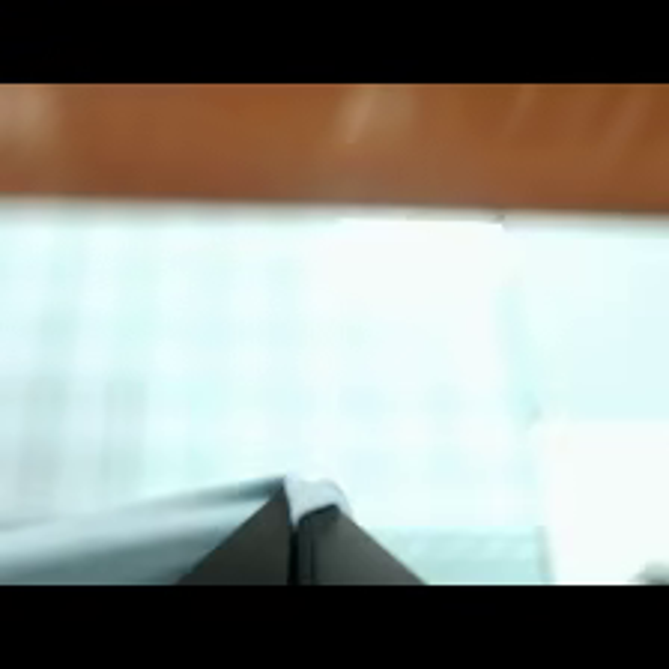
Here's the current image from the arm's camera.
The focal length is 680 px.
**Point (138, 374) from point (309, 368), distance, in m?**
0.132 m

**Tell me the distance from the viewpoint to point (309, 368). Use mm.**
538 mm

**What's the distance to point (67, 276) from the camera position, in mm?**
561 mm

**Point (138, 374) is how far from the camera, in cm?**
52.9 cm

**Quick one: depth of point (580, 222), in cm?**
60.4 cm

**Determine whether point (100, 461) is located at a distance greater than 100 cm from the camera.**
no

